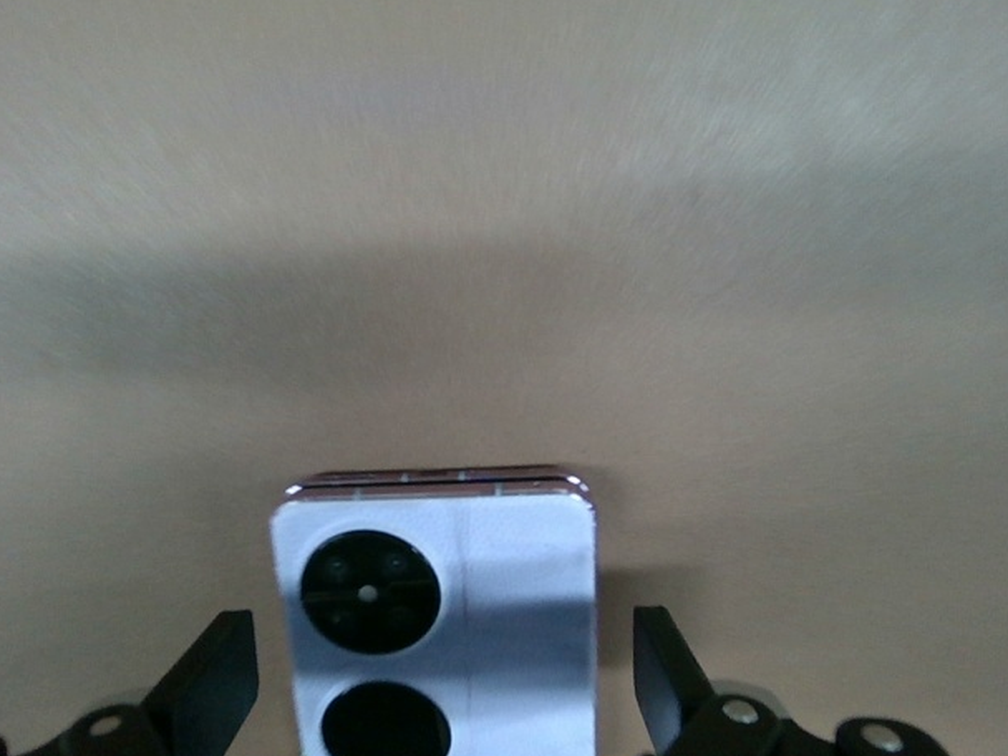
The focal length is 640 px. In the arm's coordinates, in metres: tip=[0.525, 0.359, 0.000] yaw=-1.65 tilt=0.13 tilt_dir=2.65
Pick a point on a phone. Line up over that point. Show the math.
Phone: at (438, 589)
Spot straight below the gripper: (445, 618)
Error right in the image ≈ 0.001 m
Error up in the image ≈ 0.020 m
Image right, in the arm's axes = (cos(yaw), sin(yaw)) = (cos(-1.65), sin(-1.65)) = (-0.079, -0.997)
Image up, in the arm's axes = (-sin(yaw), cos(yaw)) = (0.997, -0.079)
Move = error right * image right + error up * image up = 0.001 * (-0.079, -0.997) + 0.020 * (0.997, -0.079) = (0.020, -0.003) m
Target = tip + move = (0.525, 0.359) + (0.020, -0.003) = (0.545, 0.356) m
Length of the move = sqrt(0.020^2 + (-0.003)^2) = 0.02022 m
Lined up before the move (within 0.02 m)? 0.02022 >= 0.02, so no
